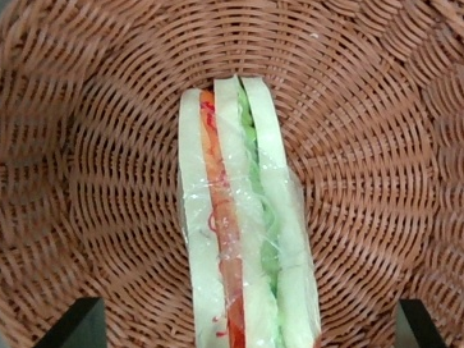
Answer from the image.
> Which way should I jog the tool to line it up with the reddish-brown wicker basket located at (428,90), left or right?
right
> In the direction the gripper is pointing, how far off is the reddish-brown wicker basket?
4.6 inches
> In the image seen by the wrist camera, must the arm shift upward or downward to aim at the reddish-brown wicker basket?
up
> how far ahead of the gripper tips is the sandwich along its axis
1.6 inches
